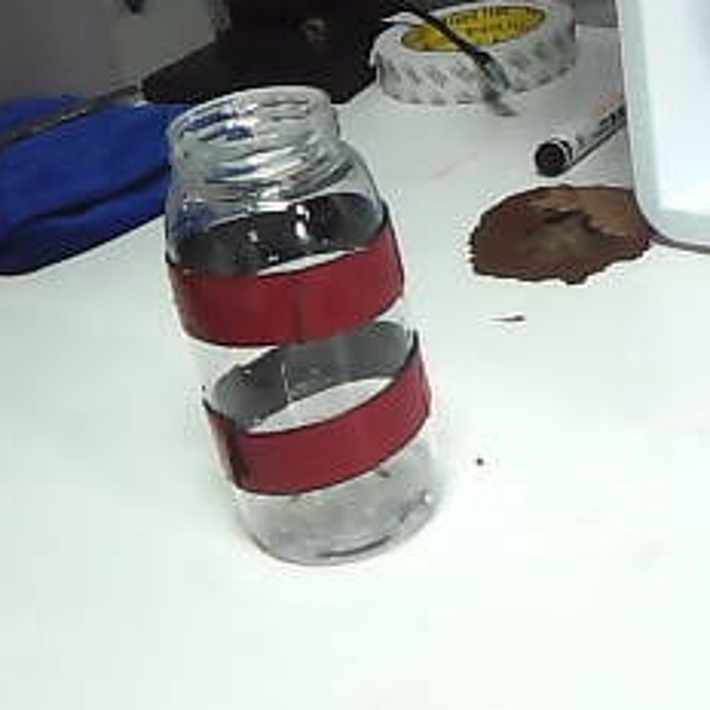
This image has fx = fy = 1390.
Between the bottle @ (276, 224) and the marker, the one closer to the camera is the bottle.
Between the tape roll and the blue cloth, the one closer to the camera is the blue cloth.
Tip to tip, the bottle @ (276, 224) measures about 13 cm.
